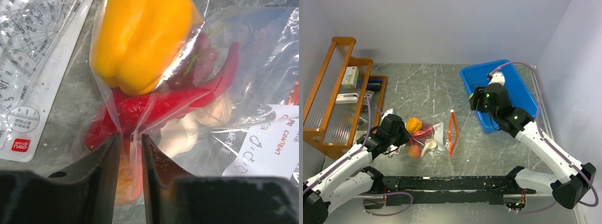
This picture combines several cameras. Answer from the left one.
fingertip-to-peach seen at x=128, y=179 distance: 1.8 in
gap fingertips the white label seen at x=275, y=144: 5.6 in
the yellow bell pepper seen at x=142, y=42 forward offset from fingertips along the gripper's pointing direction: 1.5 in
